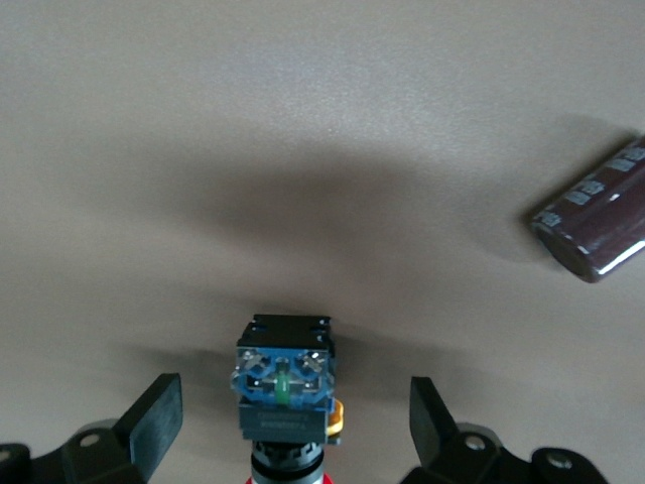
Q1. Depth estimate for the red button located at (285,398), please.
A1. The red button located at (285,398) sits about 5.5 in away.

